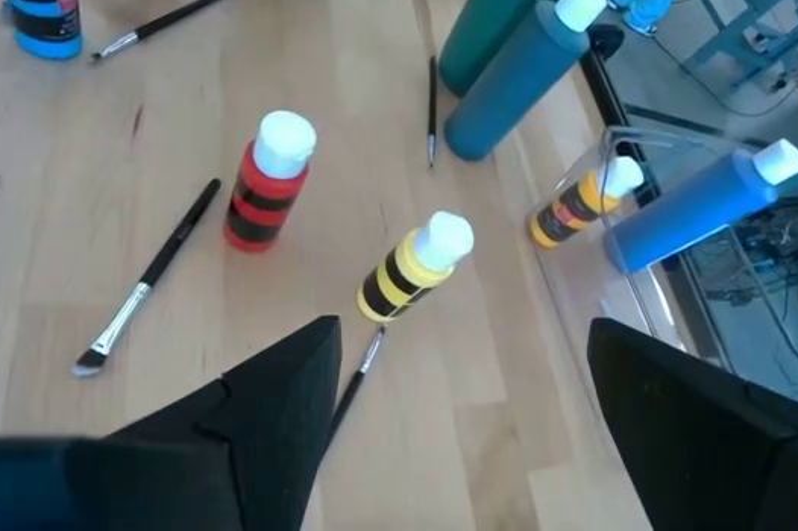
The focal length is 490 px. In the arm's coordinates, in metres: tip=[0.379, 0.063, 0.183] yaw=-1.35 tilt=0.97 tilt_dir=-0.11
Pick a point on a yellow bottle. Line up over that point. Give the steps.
Yellow bottle: pixel (414, 266)
Where the gripper would land: (284, 460)
Gap right in the picture ~ 0.044 m
Gap up in the picture ~ 0.094 m
Picture right, in the arm's axes = (cos(yaw), sin(yaw)) = (cos(-1.35), sin(-1.35)) = (0.219, -0.976)
Picture up, in the arm's axes = (-sin(yaw), cos(yaw)) = (0.976, 0.219)
Move = gap right * picture right + gap up * picture up = 0.044 * (0.219, -0.976) + 0.094 * (0.976, 0.219) = (0.101, -0.022) m
Goal = tip + move = (0.379, 0.063) + (0.101, -0.022) = (0.480, 0.041) m
Length of the move = sqrt(0.101**2 + (-0.022)**2) = 0.103 m
Lined up before moving (within 0.02 m)? 0.103 >= 0.02, so no
